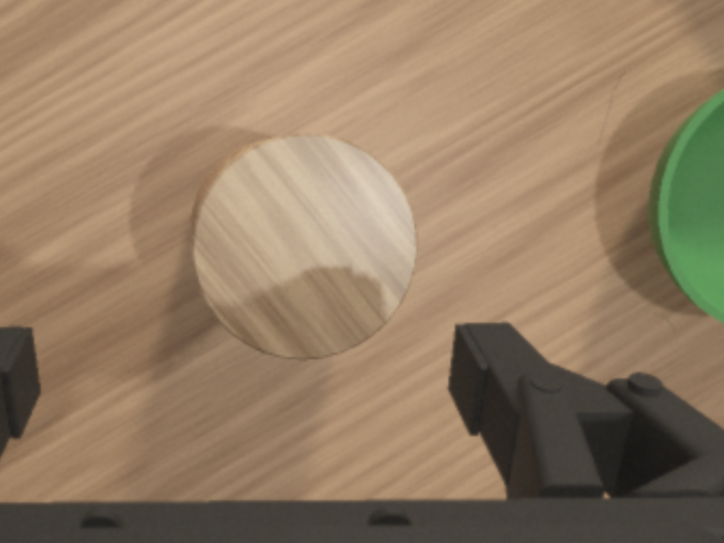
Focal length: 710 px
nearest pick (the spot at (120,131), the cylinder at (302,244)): cylinder at (302,244)
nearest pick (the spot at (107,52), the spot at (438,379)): spot at (107,52)
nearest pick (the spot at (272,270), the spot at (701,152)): spot at (272,270)
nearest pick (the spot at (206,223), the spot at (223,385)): spot at (206,223)
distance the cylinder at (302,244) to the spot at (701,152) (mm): 164
